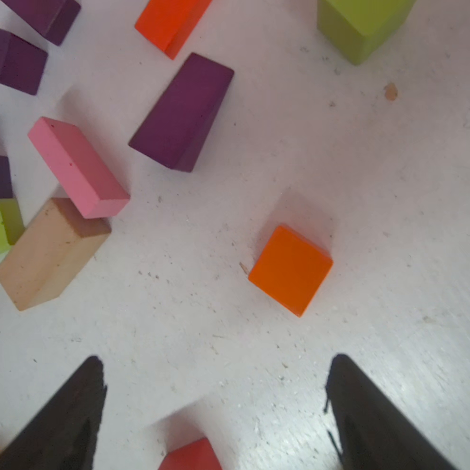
**I need the approach-axis distance from the fingertips to the pink slab. Roughly is fine.**
101 mm

**Distance, please: fingertips to the plain wood block. Roughly is fine.**
127 mm

**is the pink slab left of the jaws
Answer yes or no.**
yes

